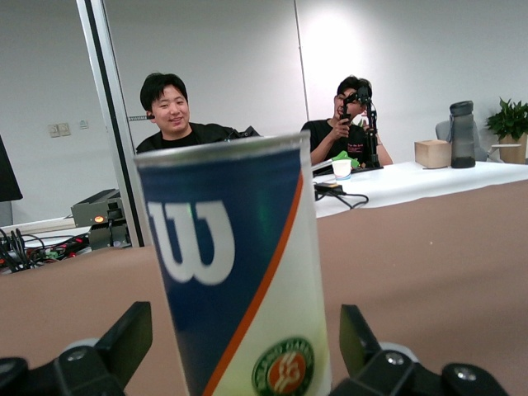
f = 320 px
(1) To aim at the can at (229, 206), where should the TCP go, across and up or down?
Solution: Left 0.1 inches / up 2.6 inches.
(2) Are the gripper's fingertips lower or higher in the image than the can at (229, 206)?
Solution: Lower.
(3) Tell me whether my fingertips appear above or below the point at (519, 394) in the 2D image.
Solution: Above.
